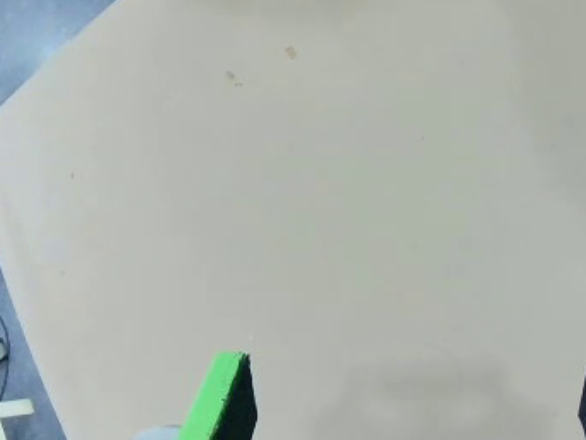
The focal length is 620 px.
### what is distance of the spot at pixel (9, 381) to the camera
[cm]
Depth: 169.7cm.

### what is distance of the spot at pixel (522, 362) to the camera
[cm]
Depth: 40.0cm.

### what is distance of the spot at pixel (511, 164) to the camera
[cm]
Depth: 42.3cm.

### what is distance of the spot at pixel (460, 130) to the camera
[cm]
Depth: 44.1cm.

### what is distance of the spot at pixel (518, 191) to the camera
[cm]
Depth: 41.8cm.

